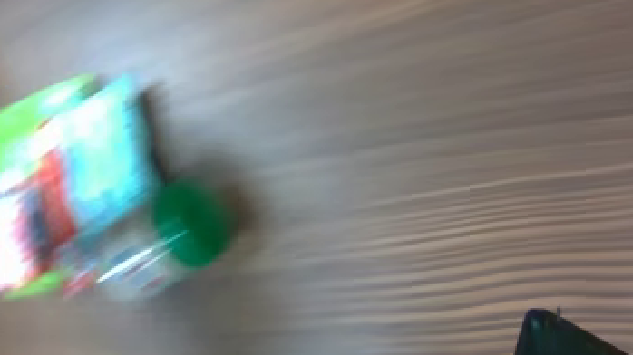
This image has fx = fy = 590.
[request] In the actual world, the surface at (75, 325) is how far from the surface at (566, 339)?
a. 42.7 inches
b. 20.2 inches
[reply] b
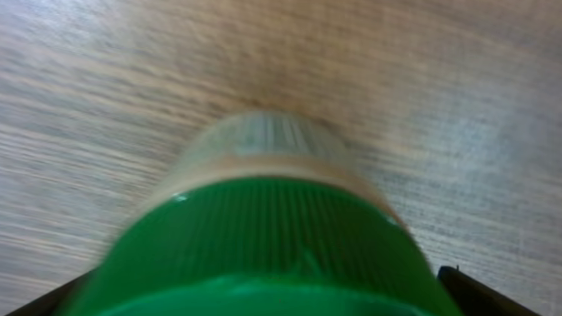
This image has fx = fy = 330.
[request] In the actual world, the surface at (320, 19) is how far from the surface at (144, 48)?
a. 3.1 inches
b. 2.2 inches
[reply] b
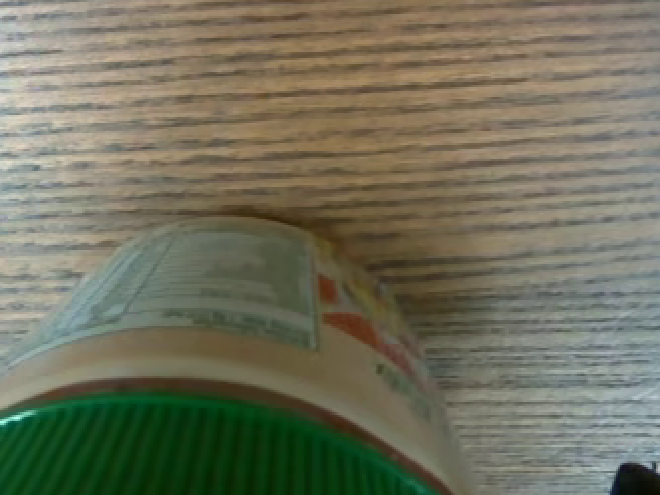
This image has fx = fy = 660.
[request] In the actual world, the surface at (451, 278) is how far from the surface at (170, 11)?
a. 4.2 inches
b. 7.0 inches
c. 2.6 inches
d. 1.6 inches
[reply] c
